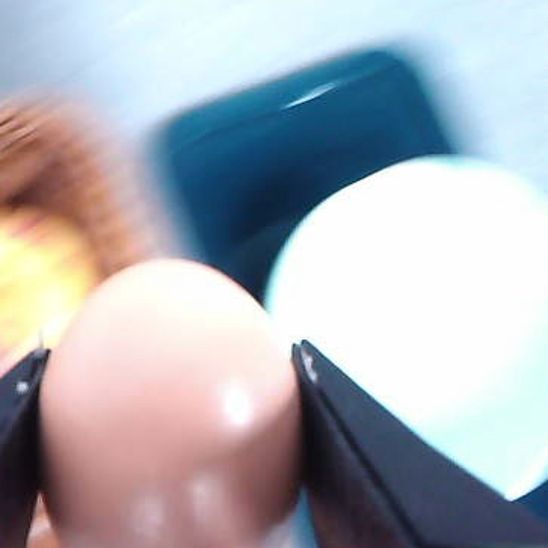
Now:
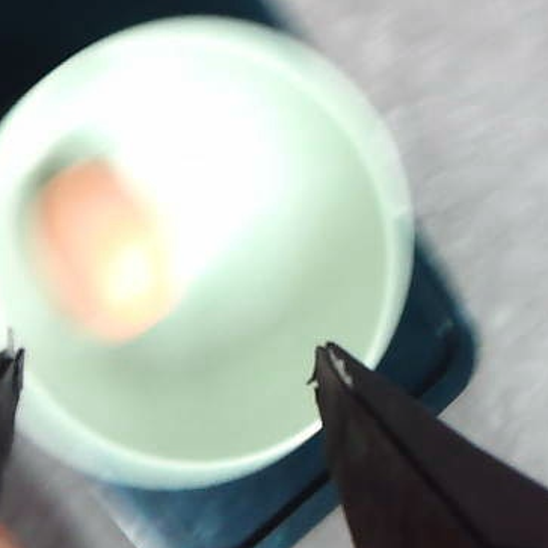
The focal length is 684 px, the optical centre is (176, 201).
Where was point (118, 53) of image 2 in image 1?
[394, 179]
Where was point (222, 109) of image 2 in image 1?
[447, 240]
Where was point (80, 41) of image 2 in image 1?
[337, 185]
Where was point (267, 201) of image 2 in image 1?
[471, 321]
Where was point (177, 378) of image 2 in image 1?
hidden
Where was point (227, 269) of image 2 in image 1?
[431, 372]
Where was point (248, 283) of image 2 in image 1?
[450, 385]
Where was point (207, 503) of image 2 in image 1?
out of view
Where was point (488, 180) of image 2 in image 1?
out of view
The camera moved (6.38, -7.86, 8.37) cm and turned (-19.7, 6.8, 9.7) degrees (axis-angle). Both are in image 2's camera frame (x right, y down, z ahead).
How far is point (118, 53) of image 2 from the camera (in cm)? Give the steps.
In image 1: (394, 179)
Lens distortion: small
Corrected for the turn = (394, 179) rotated by (19.7, -6.8, -9.7) degrees = (293, -96)
Disparity in x = 293 - 118 = 175 px
Pixels from centre = 293 - 176 = 117 px
Depth = (focal length × move right - pixels from centre × move ahead) / disparity = (684 × 6.38 - 117 × 8.37) / 175 = (4363.92 - 979.29) / 175 = 3384.63 / 175 = 19.3 cm
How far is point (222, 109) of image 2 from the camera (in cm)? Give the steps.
In image 1: (447, 240)
Lens distortion: small
Corrected for the turn = (447, 240) rotated by (19.7, -6.8, -9.7) degrees = (350, -38)
Disparity in y = -38 - 109 = -147 px
Pixels from centre = -38 - 201 = -239 px
Depth = (focal length × move down - pixels from centre × move ahead) / disparity = (684 × (-7.86) - (-239) × 8.37) / (-147) = (-5376.24 - (-2000.43)) / (-147) = -3375.81 / (-147) = 23.0 cm
